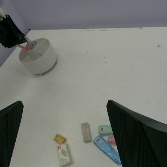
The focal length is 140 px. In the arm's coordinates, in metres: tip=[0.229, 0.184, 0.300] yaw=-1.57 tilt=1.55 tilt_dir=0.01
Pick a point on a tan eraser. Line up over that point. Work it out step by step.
Tan eraser: at (59, 138)
Where the gripper would land: (106, 157)
Gap right in the picture ≈ -0.127 m
Gap up in the picture ≈ 0.058 m
Picture right, in the arm's axes = (cos(yaw), sin(yaw)) = (cos(-1.57), sin(-1.57)) = (0.001, -1.000)
Picture up, in the arm's axes = (-sin(yaw), cos(yaw)) = (1.000, 0.001)
Move = gap right * picture right + gap up * picture up = -0.127 * (0.001, -1.000) + 0.058 * (1.000, 0.001) = (0.058, 0.127) m
New position = tip + move = (0.229, 0.184) + (0.058, 0.127) = (0.287, 0.311) m
Length of the move = sqrt(0.058^2 + 0.127^2) = 0.140 m
Lined up already (within 0.02 m)? 0.140 >= 0.02, so no
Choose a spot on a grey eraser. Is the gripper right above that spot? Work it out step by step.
Grey eraser: at (85, 131)
Where the gripper would land: (106, 157)
Gap right in the picture ≈ -0.048 m
Gap up in the picture ≈ 0.069 m
Picture right, in the arm's axes = (cos(yaw), sin(yaw)) = (cos(-1.57), sin(-1.57)) = (0.001, -1.000)
Picture up, in the arm's axes = (-sin(yaw), cos(yaw)) = (1.000, 0.001)
Move = gap right * picture right + gap up * picture up = -0.048 * (0.001, -1.000) + 0.069 * (1.000, 0.001) = (0.069, 0.048) m
New position = tip + move = (0.229, 0.184) + (0.069, 0.048) = (0.298, 0.232) m
Length of the move = sqrt(0.069^2 + 0.048^2) = 0.084 m
Lined up (within 0.02 m)? 0.084 >= 0.02, so no
